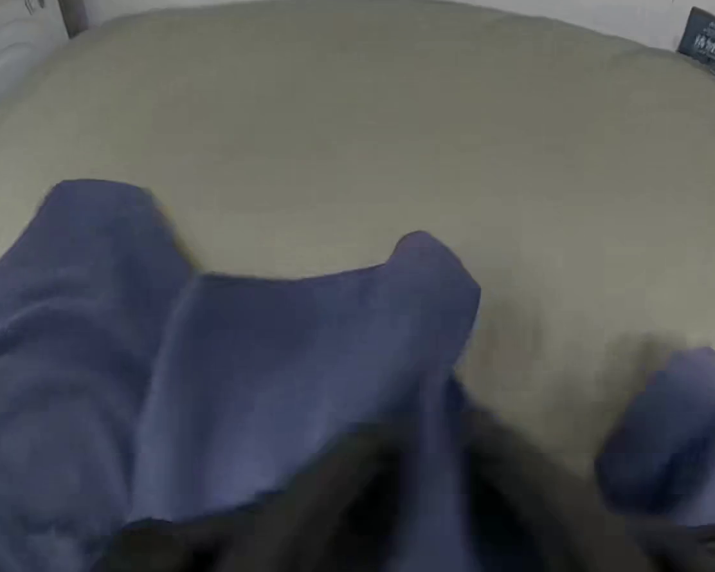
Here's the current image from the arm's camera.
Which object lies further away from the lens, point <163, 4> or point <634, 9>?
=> point <163, 4>
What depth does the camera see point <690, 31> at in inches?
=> 14.9
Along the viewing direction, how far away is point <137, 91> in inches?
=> 13.4
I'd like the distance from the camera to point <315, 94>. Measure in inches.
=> 10.5
